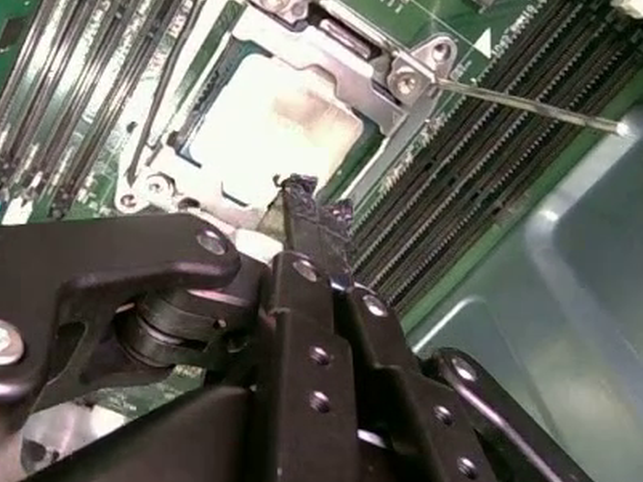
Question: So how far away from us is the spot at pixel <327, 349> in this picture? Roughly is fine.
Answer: About 10 cm.

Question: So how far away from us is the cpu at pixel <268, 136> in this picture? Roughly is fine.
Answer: About 20 cm.

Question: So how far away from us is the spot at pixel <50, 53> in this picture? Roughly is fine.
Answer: About 18 cm.

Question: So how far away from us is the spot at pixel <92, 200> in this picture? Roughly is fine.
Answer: About 21 cm.

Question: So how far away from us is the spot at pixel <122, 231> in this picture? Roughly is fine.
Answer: About 10 cm.

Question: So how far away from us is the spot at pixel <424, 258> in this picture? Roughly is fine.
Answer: About 23 cm.

